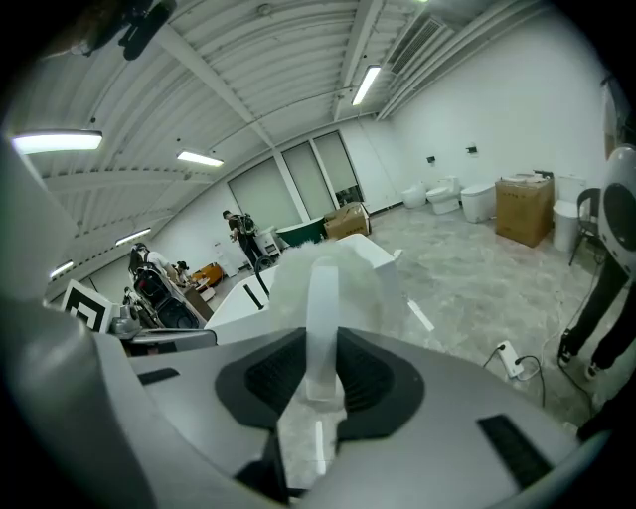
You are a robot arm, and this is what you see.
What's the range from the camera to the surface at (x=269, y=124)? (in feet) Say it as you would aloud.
Eight feet.
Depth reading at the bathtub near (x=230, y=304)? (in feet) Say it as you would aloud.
Four feet.
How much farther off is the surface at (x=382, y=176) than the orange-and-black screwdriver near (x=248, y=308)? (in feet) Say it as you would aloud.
Not found.
